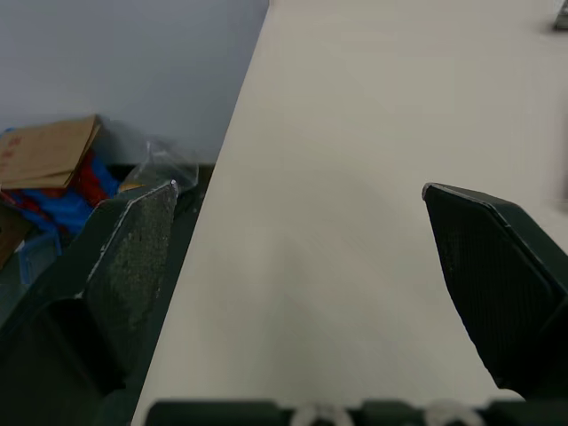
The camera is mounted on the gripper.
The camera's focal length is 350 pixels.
- Estimate depth: the spot at (288,264).
A: 301 millimetres B: 187 millimetres C: 783 millimetres D: 486 millimetres
- B: 187 millimetres
- Are the camera and the spot at (83,138) separated by more than 400 millimetres?
A: Yes B: No
- A: Yes
- Give the 3D distance separating the spot at (445,190) and the spot at (142,223).
A: 35 millimetres B: 17 millimetres C: 74 millimetres D: 8 millimetres
- C: 74 millimetres
- From the camera, how far is the spot at (491,350)?
A: 146 millimetres B: 306 millimetres C: 69 millimetres D: 33 millimetres
- C: 69 millimetres
- Give me the range from the camera to the spot at (142,223).
A: 151 millimetres B: 75 millimetres
- B: 75 millimetres
- Answer this for the image: the spot at (445,190) closer to the camera than the spot at (540,242)?
A: No B: Yes
- A: No
- Does the spot at (485,271) sit beyond the 140 millimetres mark from the camera?
A: No B: Yes
- A: No
